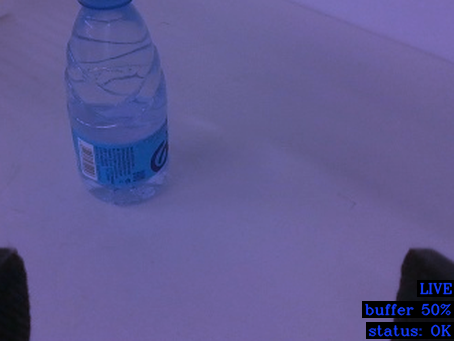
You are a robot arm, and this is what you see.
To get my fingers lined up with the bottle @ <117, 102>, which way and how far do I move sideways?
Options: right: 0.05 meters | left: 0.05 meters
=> left: 0.05 meters
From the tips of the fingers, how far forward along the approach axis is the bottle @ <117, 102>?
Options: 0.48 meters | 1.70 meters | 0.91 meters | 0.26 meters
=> 0.26 meters
